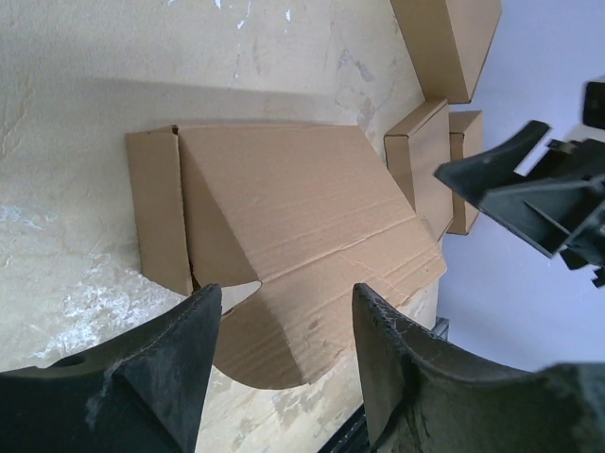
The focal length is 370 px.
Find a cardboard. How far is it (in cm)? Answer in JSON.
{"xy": [417, 145], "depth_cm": 45.8}
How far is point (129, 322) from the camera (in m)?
0.234
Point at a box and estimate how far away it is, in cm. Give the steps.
Location: (293, 208)
Edge pixels: (201, 126), (350, 349)
Span in the image = √((350 − 201)² + (349 − 126)²) = 268 px
Actual span ≈ 14.1 cm
Depth = focal length × actual span ÷ span in the image = 370 × 14.1 ÷ 268 = 19.5 cm
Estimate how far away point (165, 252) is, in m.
0.214
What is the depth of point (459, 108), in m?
0.639
